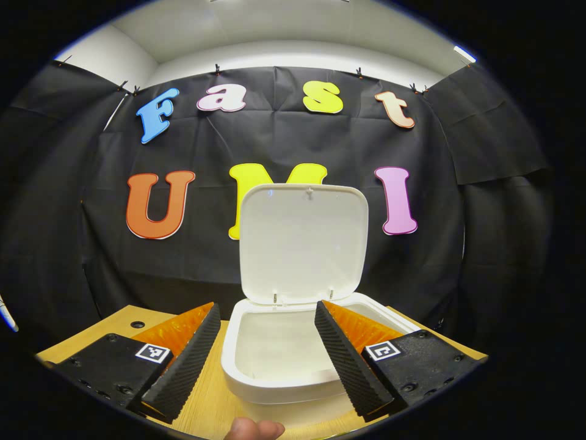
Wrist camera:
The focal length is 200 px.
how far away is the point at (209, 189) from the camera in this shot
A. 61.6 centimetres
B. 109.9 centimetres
A. 61.6 centimetres
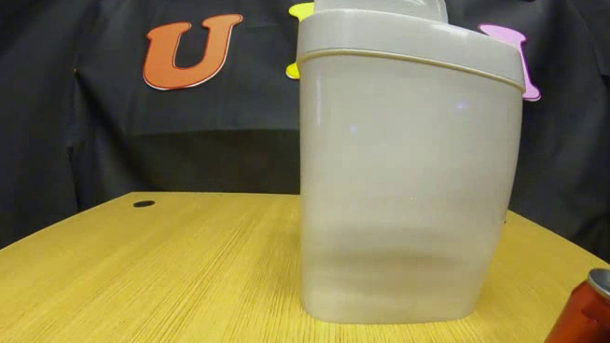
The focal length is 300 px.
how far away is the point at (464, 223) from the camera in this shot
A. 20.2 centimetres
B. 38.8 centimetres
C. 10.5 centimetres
A. 20.2 centimetres
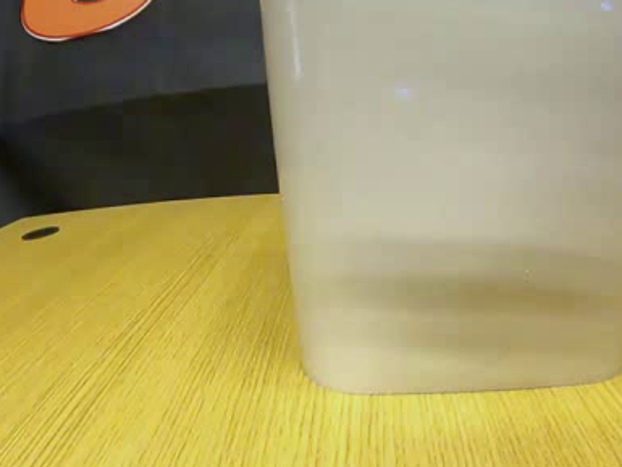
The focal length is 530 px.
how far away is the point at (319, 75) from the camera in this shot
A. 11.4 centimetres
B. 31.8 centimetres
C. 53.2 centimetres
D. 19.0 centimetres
D. 19.0 centimetres
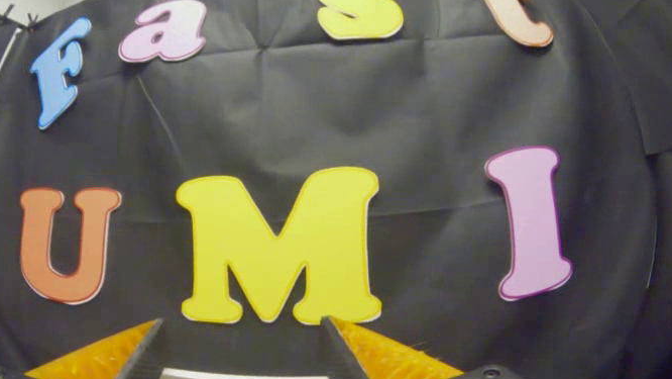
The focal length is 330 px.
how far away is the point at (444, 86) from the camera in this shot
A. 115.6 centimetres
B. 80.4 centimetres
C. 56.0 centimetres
C. 56.0 centimetres
